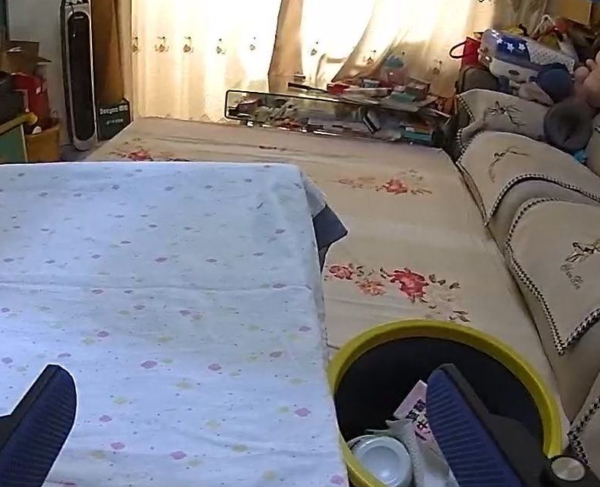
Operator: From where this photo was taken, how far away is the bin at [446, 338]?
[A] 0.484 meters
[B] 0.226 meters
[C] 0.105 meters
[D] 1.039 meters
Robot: A
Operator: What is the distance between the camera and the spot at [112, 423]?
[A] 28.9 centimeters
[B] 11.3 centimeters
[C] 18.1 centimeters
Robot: A
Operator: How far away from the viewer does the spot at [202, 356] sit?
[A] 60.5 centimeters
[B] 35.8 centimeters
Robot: B
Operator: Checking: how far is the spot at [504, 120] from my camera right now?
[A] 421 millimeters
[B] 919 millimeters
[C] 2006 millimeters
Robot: C
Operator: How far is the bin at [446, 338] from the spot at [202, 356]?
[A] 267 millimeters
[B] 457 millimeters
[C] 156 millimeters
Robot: A
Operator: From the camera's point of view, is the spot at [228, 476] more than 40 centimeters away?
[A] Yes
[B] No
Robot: B
